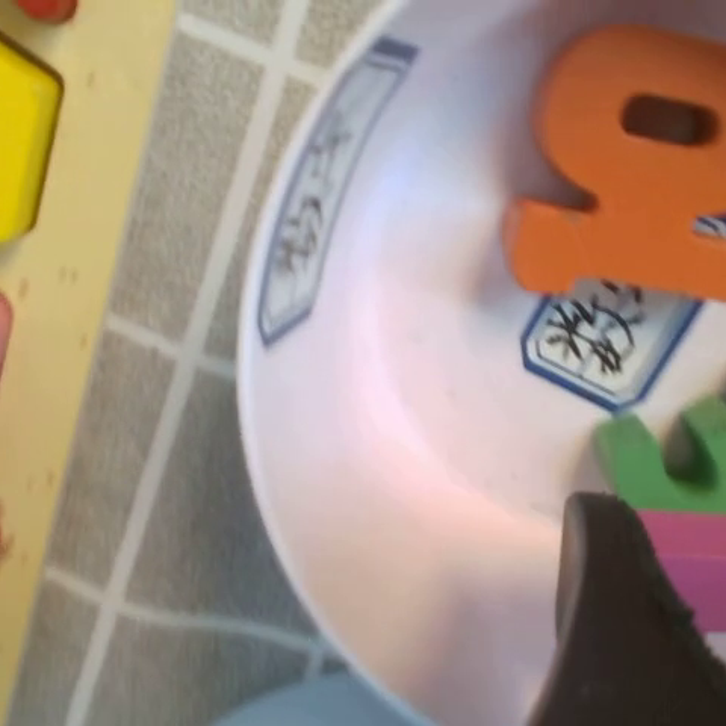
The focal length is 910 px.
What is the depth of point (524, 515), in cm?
15.4
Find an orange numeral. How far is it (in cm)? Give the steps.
Position in the image: (649, 153)
Opposite edges: (623, 284), (685, 36)
Span in pixels = √((685 − 623)² + (284 − 36)²) = 256 px
True span ≈ 3.5 cm
Depth = focal length × true span ÷ span in pixels = 910 × 3.5 ÷ 256 = 12.4 cm
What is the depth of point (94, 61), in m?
0.128
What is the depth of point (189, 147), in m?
0.134
